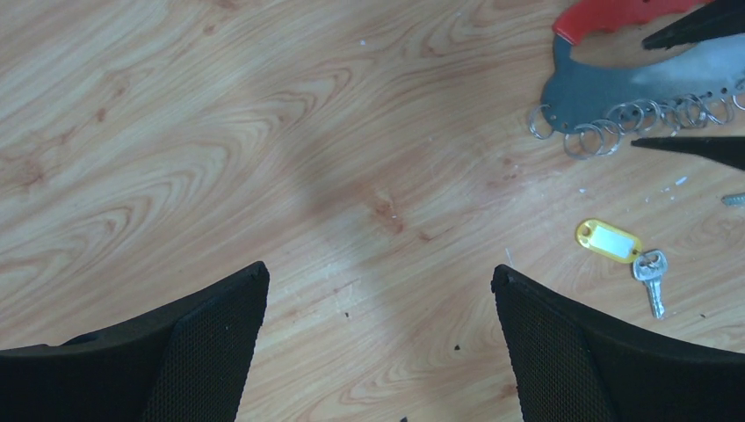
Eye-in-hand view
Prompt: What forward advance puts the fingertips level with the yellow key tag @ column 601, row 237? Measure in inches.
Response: 3.3 in.

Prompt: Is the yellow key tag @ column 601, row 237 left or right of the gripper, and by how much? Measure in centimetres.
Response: Right 15.9 cm.

